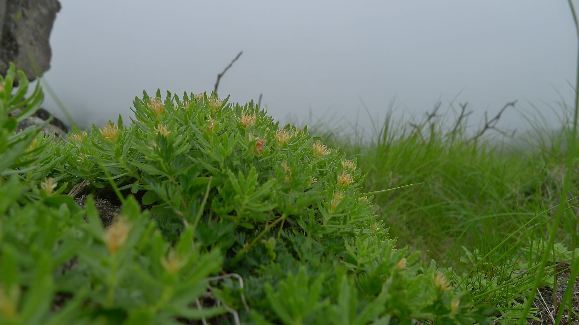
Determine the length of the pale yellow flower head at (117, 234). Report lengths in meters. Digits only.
0.024

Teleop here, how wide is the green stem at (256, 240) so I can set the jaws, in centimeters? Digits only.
0.4

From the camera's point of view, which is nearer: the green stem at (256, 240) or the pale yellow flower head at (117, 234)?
pale yellow flower head

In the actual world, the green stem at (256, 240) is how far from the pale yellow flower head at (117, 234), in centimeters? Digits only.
16.6

